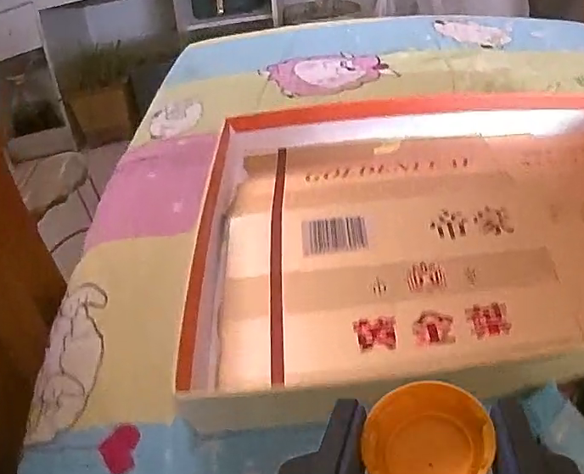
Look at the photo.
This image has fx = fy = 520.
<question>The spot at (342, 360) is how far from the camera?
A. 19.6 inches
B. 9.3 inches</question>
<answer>B.</answer>
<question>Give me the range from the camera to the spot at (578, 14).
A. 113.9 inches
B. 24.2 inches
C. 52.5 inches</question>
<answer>C.</answer>
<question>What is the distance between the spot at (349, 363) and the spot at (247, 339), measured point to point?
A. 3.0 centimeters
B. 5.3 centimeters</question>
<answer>B.</answer>
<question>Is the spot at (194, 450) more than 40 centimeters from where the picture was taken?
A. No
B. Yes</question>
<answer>A.</answer>
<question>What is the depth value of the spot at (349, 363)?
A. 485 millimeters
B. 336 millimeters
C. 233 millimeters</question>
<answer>C.</answer>
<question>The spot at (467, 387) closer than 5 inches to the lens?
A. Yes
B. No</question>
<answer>B.</answer>
